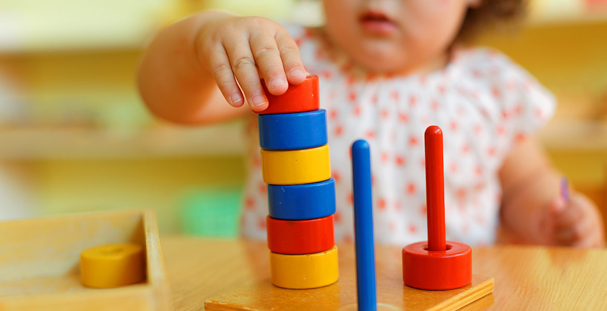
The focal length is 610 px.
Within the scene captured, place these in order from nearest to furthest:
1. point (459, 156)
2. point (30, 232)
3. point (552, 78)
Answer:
point (30, 232)
point (459, 156)
point (552, 78)

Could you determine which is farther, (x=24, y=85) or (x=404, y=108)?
(x=24, y=85)

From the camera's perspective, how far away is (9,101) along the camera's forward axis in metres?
2.25

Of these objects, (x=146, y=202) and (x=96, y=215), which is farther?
(x=146, y=202)

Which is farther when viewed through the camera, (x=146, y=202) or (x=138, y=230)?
(x=146, y=202)

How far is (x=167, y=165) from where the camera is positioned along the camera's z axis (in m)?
2.34

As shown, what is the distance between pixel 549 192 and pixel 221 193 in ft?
4.77

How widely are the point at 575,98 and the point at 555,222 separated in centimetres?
95

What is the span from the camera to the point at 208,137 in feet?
6.48

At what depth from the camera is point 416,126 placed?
922 mm

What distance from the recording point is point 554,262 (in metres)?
0.60

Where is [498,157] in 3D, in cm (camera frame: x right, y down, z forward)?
(31, 0, 96)

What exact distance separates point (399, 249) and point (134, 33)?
1.54m

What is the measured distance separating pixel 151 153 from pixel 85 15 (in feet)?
2.06

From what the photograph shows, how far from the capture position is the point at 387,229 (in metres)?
0.89

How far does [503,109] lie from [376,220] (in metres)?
0.28

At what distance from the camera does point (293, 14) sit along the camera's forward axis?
6.29 feet

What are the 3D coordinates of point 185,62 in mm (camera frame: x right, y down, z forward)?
(-120, -94, 615)

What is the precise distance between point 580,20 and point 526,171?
851 millimetres

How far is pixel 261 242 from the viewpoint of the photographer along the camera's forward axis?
757mm

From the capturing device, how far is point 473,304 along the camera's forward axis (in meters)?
0.46

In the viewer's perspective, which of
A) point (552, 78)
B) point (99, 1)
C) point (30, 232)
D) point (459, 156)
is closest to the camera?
point (30, 232)

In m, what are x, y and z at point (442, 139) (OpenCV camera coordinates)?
(0.10, -0.01, 0.44)
